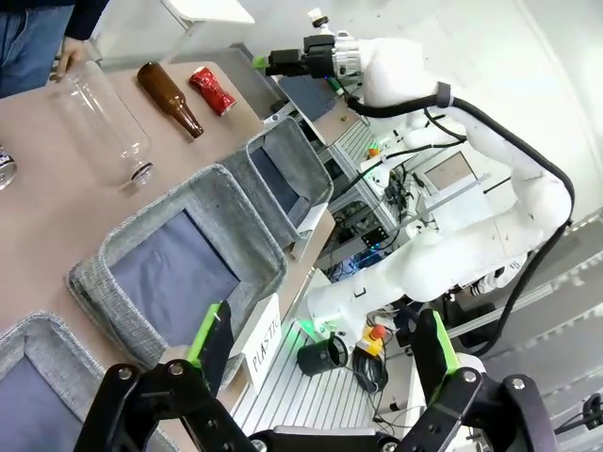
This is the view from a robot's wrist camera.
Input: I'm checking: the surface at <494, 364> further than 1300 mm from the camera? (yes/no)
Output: yes
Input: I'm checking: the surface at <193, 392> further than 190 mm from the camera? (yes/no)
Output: no
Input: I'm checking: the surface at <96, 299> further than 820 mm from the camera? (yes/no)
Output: no
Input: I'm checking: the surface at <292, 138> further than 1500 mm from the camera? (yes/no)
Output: no
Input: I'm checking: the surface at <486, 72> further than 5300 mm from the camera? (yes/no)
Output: no
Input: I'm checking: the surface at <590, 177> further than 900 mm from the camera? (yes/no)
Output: yes
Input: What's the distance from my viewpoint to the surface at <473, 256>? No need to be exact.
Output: I'd estimate 657 mm.
